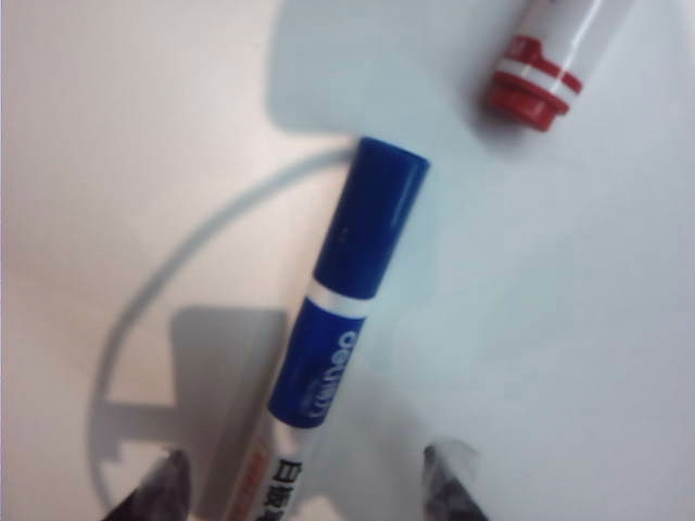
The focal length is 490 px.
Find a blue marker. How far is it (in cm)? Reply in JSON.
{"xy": [387, 174], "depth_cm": 9.5}
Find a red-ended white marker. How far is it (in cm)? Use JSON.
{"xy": [560, 38], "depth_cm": 8.5}
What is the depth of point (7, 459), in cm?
14.1
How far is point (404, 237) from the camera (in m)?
0.111
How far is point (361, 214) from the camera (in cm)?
9.8
